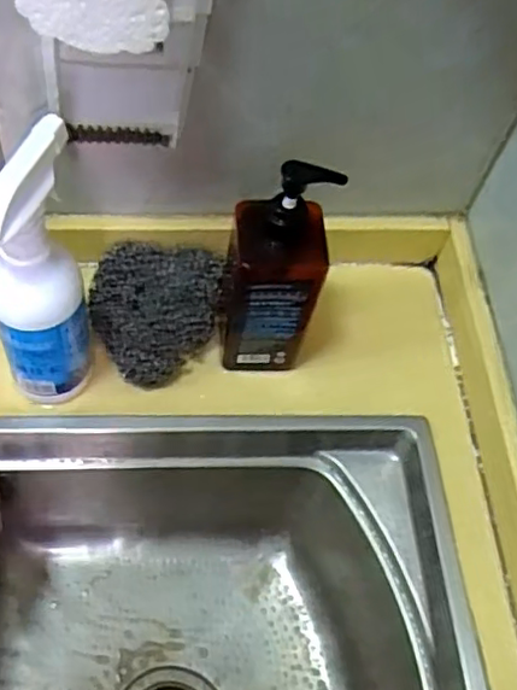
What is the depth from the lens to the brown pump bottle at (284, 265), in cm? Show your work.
Opposite edges: (298, 160), (253, 371)
True size across the view: about 16.3 cm
Size in the image = sqrt((298 - 253)^2 + (371 - 160)^2) = 216 px
Focal length: about 730 px
Depth = focal length * true size / size in the image = 730 * 16.3 / 216 = 55.1 cm
